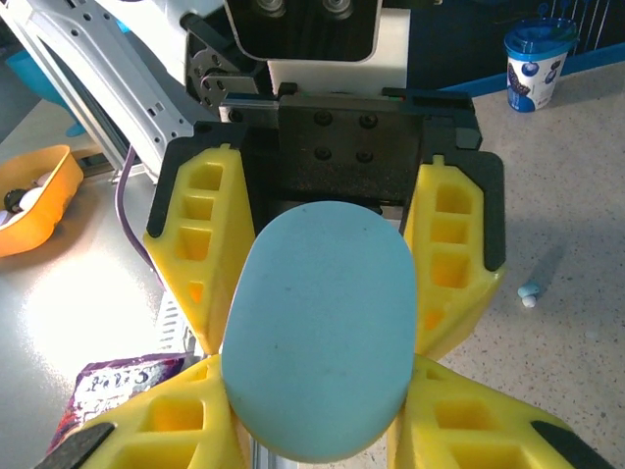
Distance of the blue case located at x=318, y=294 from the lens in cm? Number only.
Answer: 8.3
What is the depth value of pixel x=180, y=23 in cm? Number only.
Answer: 23.8
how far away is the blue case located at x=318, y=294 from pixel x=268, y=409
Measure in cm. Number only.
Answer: 2.5
